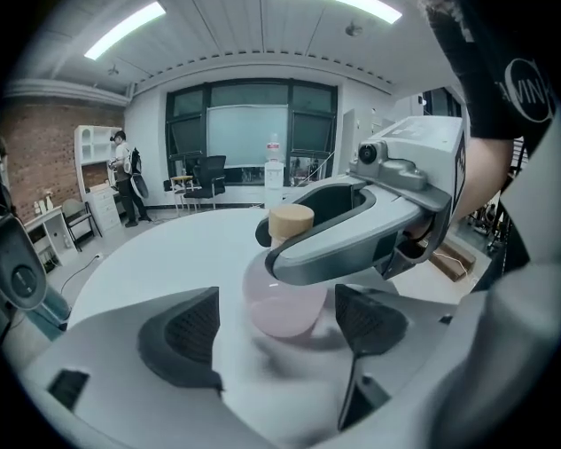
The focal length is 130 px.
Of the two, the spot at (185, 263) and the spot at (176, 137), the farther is the spot at (176, 137).
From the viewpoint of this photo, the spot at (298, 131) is 2.28 m away.
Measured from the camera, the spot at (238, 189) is 2.46 m away.
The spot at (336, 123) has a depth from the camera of 2.15 m.
